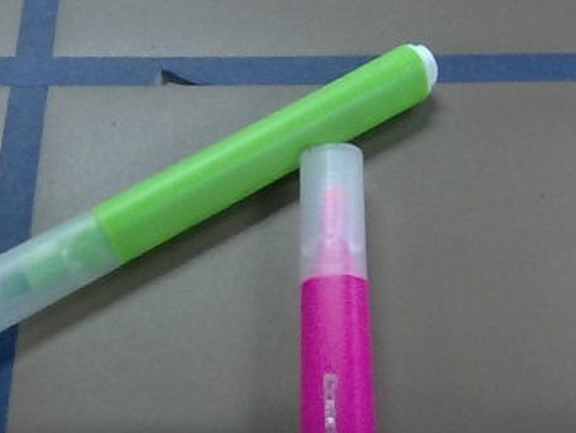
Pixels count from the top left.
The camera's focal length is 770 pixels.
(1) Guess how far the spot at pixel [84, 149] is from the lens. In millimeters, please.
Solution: I'd estimate 204 mm.
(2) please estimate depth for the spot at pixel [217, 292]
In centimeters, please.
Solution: It's 18.5 cm away.
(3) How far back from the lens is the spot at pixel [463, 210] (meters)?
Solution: Estimated at 0.198 m.
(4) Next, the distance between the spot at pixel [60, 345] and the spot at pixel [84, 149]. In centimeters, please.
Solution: My estimate is 5.5 cm.
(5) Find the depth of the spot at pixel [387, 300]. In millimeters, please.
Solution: Roughly 185 mm from the viewpoint.
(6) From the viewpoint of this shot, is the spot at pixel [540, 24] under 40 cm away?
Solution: Yes.
